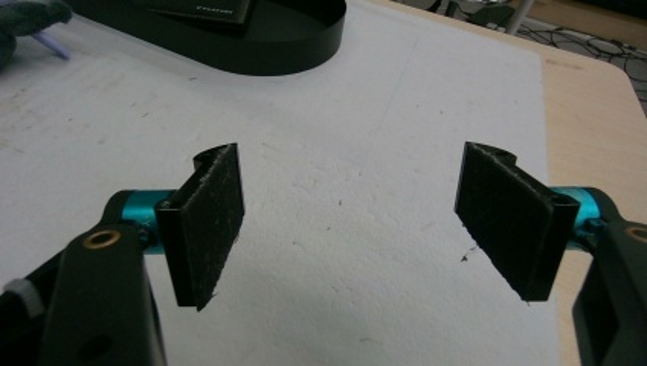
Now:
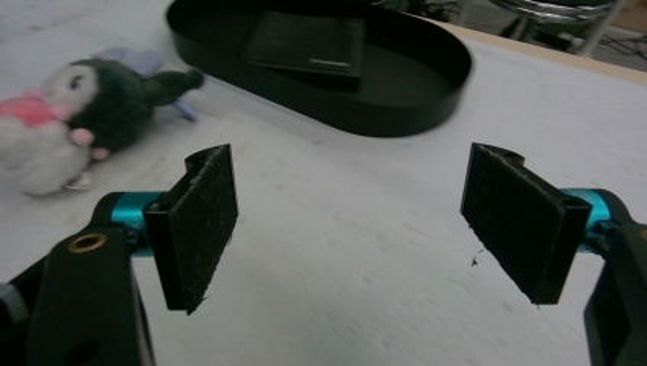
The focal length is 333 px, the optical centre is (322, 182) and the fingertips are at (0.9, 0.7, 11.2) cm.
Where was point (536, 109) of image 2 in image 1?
[406, 55]
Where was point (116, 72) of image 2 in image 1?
out of view
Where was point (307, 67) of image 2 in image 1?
[192, 13]
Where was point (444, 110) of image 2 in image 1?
[323, 52]
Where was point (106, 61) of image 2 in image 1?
out of view
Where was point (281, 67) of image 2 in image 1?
[166, 13]
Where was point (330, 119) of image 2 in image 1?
[210, 60]
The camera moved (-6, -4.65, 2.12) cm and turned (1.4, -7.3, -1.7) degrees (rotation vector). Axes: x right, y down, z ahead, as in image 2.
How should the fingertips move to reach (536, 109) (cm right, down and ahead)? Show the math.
Match in image 1: (406, 55)
Lens distortion: small
Corrected for the turn = (406, 55) rotated by (-1.4, 7.3, 1.7) degrees = (456, 62)
Disparity in x = 456 - 536 = -80 px
Pixels from centre = 456 - 322 = 134 px
Depth = (focal length * move right - pixels from centre * move ahead) / disparity = (333 * (-6) - 134 * 2.12) / (-80) = (-1998 - 284.08) / (-80) = -2282.08 / (-80) = 28.5 cm
Right of the camera ~ 18.5 cm
Down from the camera ~ -6.4 cm
From the fingertips = (right, down, depth) - fingertips = (18.5, -6.4, 28.5) - (0.9, 0.7, 11.2) = (17.6, -7.1, 17.3) cm
Between the fingers? no
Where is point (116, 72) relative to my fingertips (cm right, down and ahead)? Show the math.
Match in image 1: out of view, so can't triangulate
Estimated depth ~ 20.7 cm
Right of the camera ~ -13.0 cm
Down from the camera ~ -6.9 cm
From the fingertips = (right, down, depth) - fingertips = (-13.0, -6.9, 20.7) - (0.9, 0.7, 11.2) = (-13.9, -7.6, 9.5) cm
Between the fingers? no
